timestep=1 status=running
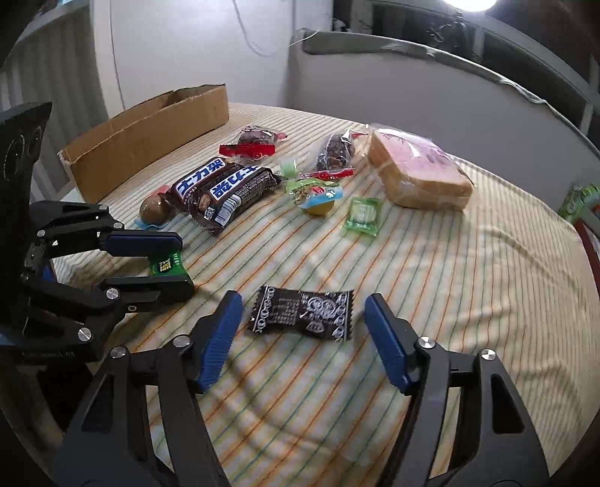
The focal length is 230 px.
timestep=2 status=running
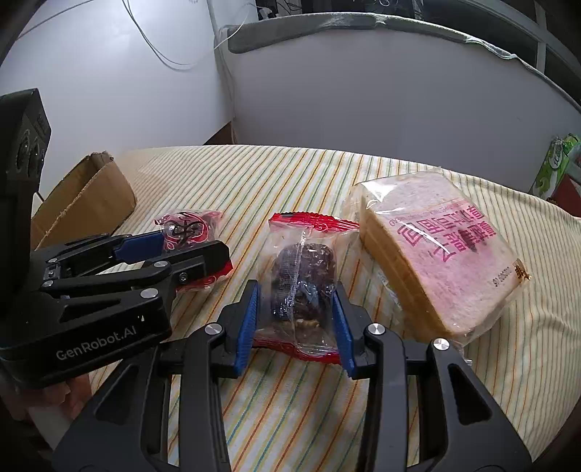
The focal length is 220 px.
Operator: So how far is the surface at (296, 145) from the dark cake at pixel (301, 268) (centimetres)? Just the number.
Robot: 67.0
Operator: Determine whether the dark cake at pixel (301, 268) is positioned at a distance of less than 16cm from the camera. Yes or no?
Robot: yes
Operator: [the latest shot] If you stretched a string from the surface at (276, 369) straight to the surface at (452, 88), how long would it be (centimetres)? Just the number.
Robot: 66.8
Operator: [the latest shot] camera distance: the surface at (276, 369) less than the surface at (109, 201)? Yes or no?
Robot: yes
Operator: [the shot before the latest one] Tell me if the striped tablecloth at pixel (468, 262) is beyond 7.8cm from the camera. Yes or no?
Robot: yes
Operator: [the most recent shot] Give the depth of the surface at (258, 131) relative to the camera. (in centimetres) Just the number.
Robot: 70.3
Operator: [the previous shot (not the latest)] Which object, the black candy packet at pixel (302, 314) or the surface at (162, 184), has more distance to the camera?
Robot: surface at (162, 184)
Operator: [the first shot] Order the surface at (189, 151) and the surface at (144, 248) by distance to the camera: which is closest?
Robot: surface at (144, 248)
